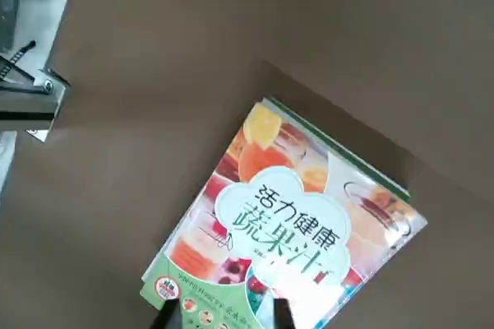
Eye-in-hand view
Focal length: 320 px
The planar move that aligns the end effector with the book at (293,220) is 0.051 m to the right and 0.019 m up.
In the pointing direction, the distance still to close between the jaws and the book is 0.142 m.
